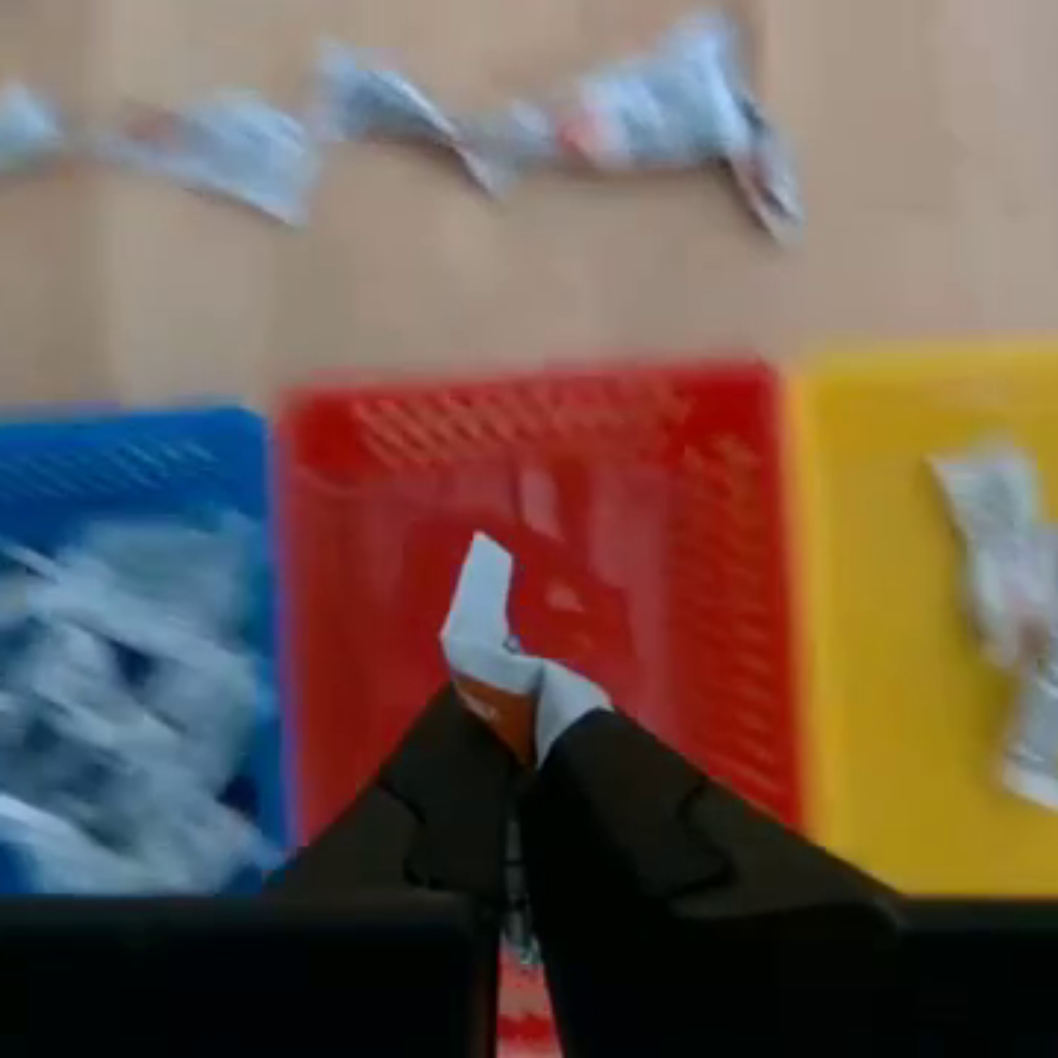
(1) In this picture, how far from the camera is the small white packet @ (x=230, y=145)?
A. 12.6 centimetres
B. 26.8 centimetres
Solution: B. 26.8 centimetres
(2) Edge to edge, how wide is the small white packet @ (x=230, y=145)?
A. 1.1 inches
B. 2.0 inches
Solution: A. 1.1 inches
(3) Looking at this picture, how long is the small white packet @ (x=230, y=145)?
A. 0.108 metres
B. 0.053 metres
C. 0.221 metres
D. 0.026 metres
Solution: B. 0.053 metres
